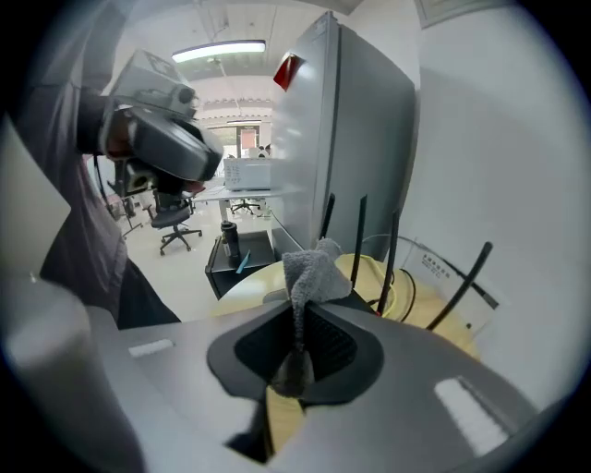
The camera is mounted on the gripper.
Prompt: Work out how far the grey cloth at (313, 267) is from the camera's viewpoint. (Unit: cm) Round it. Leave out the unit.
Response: 11

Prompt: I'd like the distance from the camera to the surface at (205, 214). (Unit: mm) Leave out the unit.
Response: 2610

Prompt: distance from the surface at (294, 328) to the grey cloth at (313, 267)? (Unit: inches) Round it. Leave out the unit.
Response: 2

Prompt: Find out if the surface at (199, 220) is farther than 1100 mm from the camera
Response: Yes

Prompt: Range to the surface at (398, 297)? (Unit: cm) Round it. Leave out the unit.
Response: 29

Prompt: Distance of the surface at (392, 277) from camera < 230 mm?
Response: No

